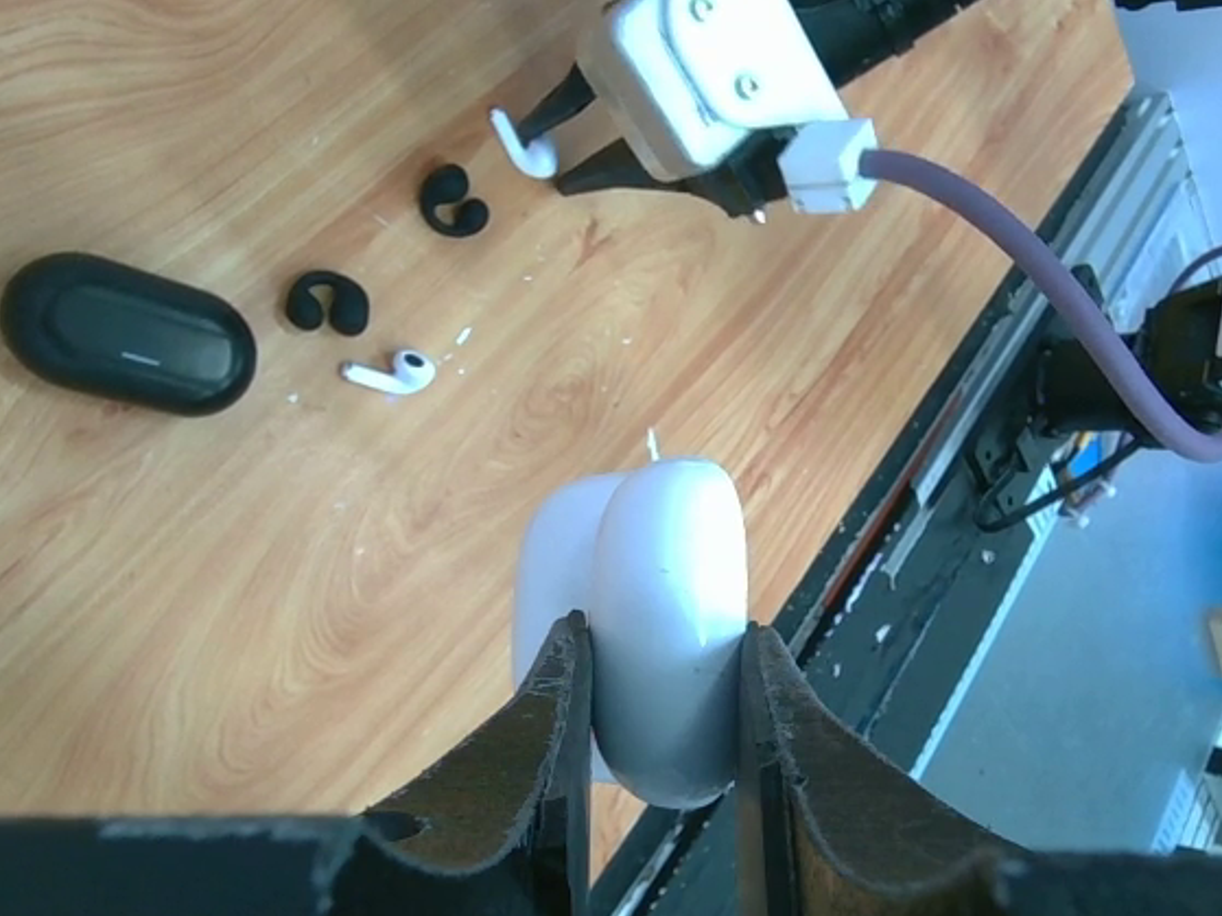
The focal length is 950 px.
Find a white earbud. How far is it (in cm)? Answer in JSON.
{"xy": [409, 377], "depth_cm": 33.8}
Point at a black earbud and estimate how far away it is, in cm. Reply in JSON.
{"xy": [449, 182], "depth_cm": 34.3}
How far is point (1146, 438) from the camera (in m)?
0.593
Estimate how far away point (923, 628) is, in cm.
56.7
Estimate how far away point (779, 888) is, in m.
0.093
